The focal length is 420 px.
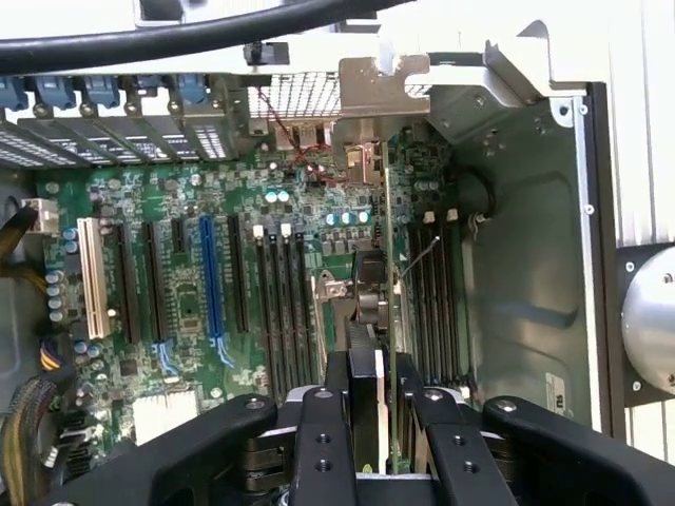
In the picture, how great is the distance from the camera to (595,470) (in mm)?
81

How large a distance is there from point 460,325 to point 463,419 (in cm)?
26.6

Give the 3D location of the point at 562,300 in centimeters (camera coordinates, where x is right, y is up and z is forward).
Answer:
(12.6, -2.4, 23.0)

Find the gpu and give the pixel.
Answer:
(368, 300)

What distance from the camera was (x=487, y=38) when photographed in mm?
209

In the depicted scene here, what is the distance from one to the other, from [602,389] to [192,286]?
0.270m

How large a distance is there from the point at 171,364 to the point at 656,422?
0.449 m

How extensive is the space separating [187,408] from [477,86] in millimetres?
292

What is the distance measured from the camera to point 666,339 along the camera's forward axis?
35.7 cm

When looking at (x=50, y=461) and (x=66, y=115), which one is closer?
(x=66, y=115)

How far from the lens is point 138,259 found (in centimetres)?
30.8

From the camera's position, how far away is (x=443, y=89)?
0.787ft

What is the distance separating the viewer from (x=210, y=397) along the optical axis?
317 millimetres

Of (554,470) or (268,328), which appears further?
(268,328)

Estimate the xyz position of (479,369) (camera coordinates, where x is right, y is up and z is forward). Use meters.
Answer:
(0.118, -0.092, 0.342)

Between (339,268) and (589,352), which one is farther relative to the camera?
(339,268)

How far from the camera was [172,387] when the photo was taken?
0.312 m

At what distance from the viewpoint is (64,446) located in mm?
290
